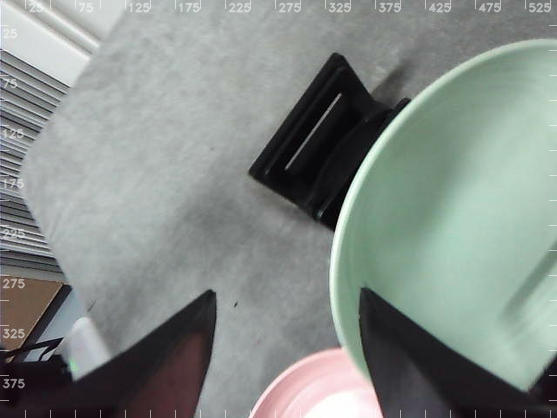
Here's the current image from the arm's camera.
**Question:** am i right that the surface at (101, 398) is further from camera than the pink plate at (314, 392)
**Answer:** No.

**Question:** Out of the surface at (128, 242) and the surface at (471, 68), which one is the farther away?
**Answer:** surface at (128, 242)

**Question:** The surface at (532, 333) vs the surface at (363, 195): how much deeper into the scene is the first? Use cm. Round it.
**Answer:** 5

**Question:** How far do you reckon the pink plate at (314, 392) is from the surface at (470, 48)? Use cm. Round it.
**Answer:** 31

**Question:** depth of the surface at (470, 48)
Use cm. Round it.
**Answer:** 34

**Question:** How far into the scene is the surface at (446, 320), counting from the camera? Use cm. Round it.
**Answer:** 24

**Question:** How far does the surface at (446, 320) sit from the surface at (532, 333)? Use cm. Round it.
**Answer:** 5

